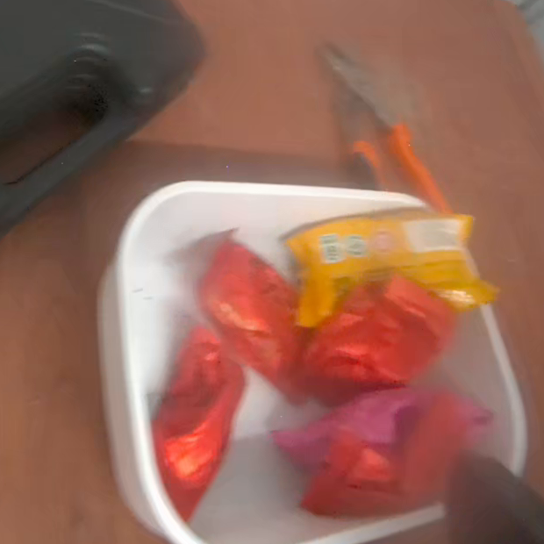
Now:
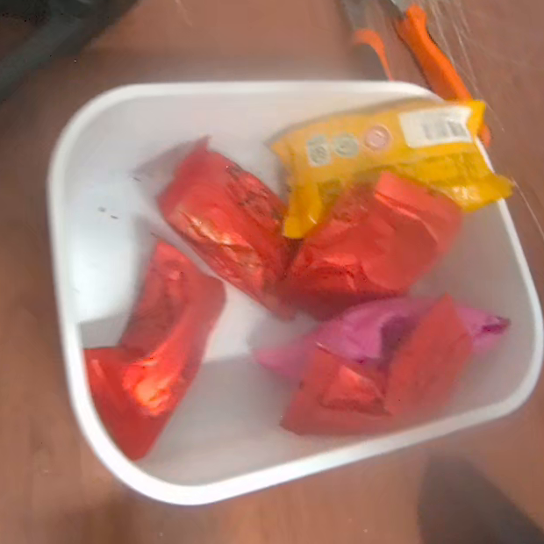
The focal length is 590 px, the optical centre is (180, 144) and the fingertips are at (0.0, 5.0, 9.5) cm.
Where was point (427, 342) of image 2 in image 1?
[435, 429]
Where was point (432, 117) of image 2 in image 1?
[430, 226]
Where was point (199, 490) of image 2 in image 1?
out of view
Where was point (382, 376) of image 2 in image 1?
[399, 459]
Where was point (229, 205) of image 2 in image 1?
[254, 294]
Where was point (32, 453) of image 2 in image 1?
[72, 525]
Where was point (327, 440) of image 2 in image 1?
[346, 519]
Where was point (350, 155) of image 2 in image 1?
[361, 255]
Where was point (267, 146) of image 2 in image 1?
[282, 242]
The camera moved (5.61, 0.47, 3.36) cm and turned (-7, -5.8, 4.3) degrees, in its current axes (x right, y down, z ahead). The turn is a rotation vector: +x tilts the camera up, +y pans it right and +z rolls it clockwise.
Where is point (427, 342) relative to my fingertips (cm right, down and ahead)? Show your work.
In image 1: (435, 429)
Lens distortion: small
Corrected for the turn = (435, 429) rotated by (7, 5.8, -4.3) degrees = (513, 335)
Shift in x = 513 - 427 = 86 px
Pixels from centre = 513 - 180 = 333 px
Depth = (focal length · move right - pixels from centre · move ahead) / shift = (590 · 5.61 - 333 · 3.36) / 86 = (3309.9 - 1118.88) / 86 = 2191.02 / 86 = 25.5 cm
Right of the camera ≈ 10.7 cm
Down from the camera ≈ 8.0 cm
Offset = (right, down, depth) - fingertips = (10.7, 8.0, 25.5) - (0.0, 5.0, 9.5) = (10.7, 3.0, 16.0) cm
Is that point where the fingertips would close? no
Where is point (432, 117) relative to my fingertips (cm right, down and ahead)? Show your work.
In image 1: (430, 226)
Lens distortion: small
Corrected for the turn = (430, 226) rotated by (7, 5.8, -4.3) degrees = (505, 134)
Shift in x = 505 - 432 = 73 px
Pixels from centre = 505 - 180 = 325 px
Depth = (focal length · move right - pixels from centre · move ahead) / shift = (590 · 5.61 - 325 · 3.36) / 73 = (3309.9 - 1092) / 73 = 2217.9 / 73 = 30.4 cm
Right of the camera = (x - centre x) · depth / focal length = (432 - 180) · 30.4 / 590 = 13.0 cm
Down from the camera = (y - centre y) · depth / focal length = (117 - 144) · 30.4 / 590 = -1.4 cm
Offset = (right, down, depth) - fingertips = (13.0, -1.4, 30.4) - (0.0, 5.0, 9.5) = (13.0, -6.4, 20.9) cm
Is that point where the fingertips would close? no
